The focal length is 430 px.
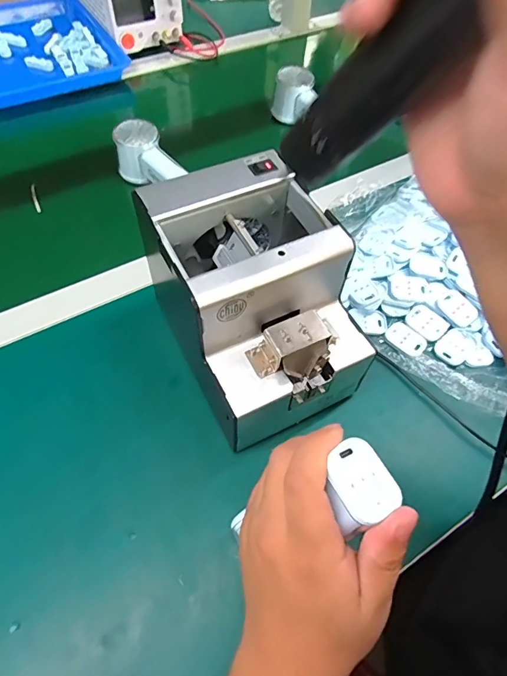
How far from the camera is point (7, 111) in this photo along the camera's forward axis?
69.7 centimetres

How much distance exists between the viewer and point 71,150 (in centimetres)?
81.2

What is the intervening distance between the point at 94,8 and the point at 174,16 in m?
0.178

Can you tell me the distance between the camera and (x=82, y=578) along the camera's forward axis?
1.007 ft

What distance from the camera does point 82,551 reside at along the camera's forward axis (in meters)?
0.317

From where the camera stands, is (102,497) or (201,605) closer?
(201,605)

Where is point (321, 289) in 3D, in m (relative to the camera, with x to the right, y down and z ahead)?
(0.056, -0.040, 0.356)

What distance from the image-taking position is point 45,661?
281mm

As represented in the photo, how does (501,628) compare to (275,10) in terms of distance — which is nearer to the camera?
(501,628)

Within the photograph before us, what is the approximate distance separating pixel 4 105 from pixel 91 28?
0.263 meters

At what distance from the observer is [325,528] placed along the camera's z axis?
197 mm

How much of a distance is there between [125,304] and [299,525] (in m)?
0.307

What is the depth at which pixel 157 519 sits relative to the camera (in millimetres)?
331

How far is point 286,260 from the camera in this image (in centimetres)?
29.4

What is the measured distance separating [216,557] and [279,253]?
228 mm

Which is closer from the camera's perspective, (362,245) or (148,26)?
(362,245)

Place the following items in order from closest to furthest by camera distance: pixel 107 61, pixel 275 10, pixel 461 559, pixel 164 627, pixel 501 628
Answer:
pixel 164 627 → pixel 501 628 → pixel 461 559 → pixel 107 61 → pixel 275 10

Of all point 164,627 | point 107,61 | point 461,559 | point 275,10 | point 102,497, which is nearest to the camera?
point 164,627

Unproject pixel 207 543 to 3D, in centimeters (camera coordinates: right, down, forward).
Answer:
(-3.5, 15.6, 32.3)

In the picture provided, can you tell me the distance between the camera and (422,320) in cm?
44.0

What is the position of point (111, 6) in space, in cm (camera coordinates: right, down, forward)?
(-23.7, -55.1, 71.0)

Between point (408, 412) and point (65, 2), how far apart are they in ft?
3.442

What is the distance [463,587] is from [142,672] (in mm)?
339
